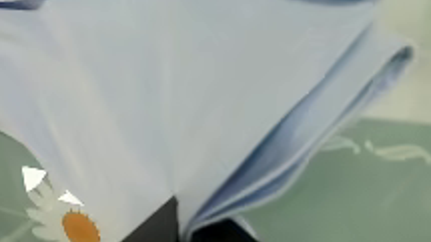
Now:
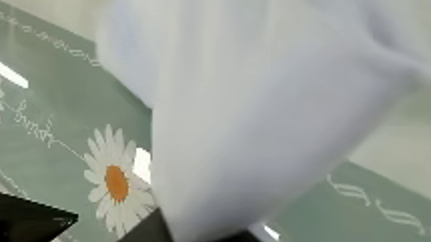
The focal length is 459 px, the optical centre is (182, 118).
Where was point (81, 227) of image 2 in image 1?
out of view
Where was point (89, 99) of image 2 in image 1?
out of view
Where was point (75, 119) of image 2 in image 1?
out of view
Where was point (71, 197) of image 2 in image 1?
out of view
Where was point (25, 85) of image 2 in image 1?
out of view
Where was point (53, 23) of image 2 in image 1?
out of view
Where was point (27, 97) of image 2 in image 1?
out of view
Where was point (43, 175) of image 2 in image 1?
out of view
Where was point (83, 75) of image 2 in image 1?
out of view
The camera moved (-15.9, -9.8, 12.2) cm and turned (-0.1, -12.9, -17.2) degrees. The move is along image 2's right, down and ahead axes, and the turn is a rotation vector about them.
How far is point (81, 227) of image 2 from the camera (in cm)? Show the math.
Same point in image 1: out of view, so can't triangulate
Depth ≈ 57.4 cm
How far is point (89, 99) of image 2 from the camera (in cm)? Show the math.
Same point in image 1: out of view, so can't triangulate
Depth ≈ 51.0 cm
